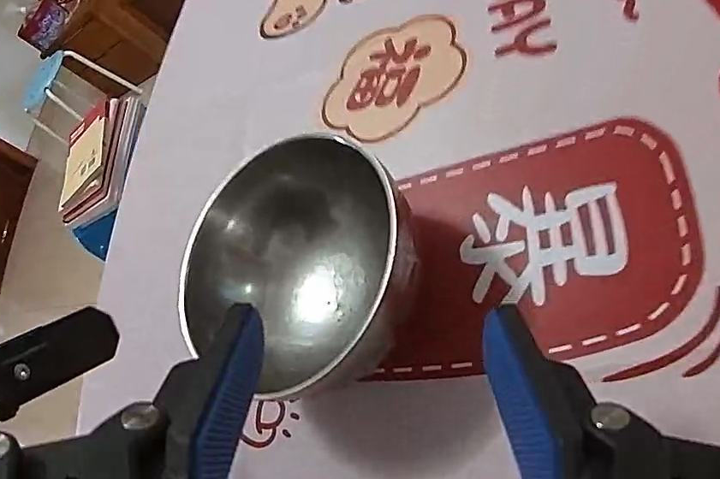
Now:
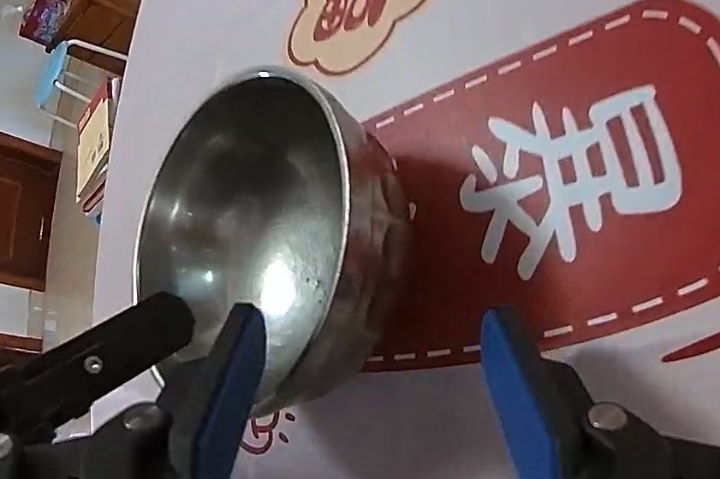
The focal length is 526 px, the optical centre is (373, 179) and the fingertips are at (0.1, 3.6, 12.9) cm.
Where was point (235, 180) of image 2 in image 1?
[286, 213]
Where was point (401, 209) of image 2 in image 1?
[420, 253]
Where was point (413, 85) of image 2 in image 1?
[429, 161]
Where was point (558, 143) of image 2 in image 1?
[539, 218]
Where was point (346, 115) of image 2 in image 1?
[391, 178]
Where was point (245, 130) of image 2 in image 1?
[296, 176]
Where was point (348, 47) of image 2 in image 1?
[377, 120]
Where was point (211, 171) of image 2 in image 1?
[266, 202]
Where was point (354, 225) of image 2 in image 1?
[395, 260]
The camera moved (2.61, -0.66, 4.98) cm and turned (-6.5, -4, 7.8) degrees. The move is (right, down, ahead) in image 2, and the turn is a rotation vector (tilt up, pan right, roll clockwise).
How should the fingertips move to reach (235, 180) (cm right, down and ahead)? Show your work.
In image 1: (286, 213)
Lens distortion: small
Corrected for the turn = (286, 213) rotated by (6.5, 4, -7.8) degrees = (325, 162)
Shift in x = 325 - 235 = 90 px
Pixels from centre = 325 - 373 = -48 px
Depth = (focal length * move right - pixels from centre * move ahead) / shift = (526 * 2.61 - (-48) * 4.98) / 90 = (1372.86 - (-239.04)) / 90 = 1611.9 / 90 = 17.9 cm
Right of the camera = (x - centre x) * depth / focal length = (235 - 373) * 17.9 / 526 = -4.7 cm
Down from the camera = (y - centre y) * depth / focal length = (180 - 179) * 17.9 / 526 = 0.0 cm
From the fingertips = (right, down, depth) - fingertips = (-4.7, 0.0, 17.9) - (0.1, 3.6, 12.9) = (-4.8, -3.6, 5.0) cm
Between the fingers? no
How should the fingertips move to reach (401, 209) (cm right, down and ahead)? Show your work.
In image 1: (420, 253)
Lens distortion: small
Corrected for the turn = (420, 253) rotated by (6.5, 4, -7.8) degrees = (462, 184)
Shift in x = 462 - 401 = 61 px
Pixels from centre = 462 - 373 = 89 px
Depth = (focal length * move right - pixels from centre * move ahead) / shift = (526 * 2.61 - 89 * 4.98) / 61 = (1372.86 - 443.22) / 61 = 929.64 / 61 = 15.2 cm
Right of the camera = (x - centre x) * depth / focal length = (401 - 373) * 15.2 / 526 = 0.8 cm
Down from the camera = (y - centre y) * depth / focal length = (209 - 179) * 15.2 / 526 = 0.9 cm
From the fingertips = (right, down, depth) - fingertips = (0.8, 0.9, 15.2) - (0.1, 3.6, 12.9) = (0.7, -2.7, 2.3) cm
Between the fingers? no
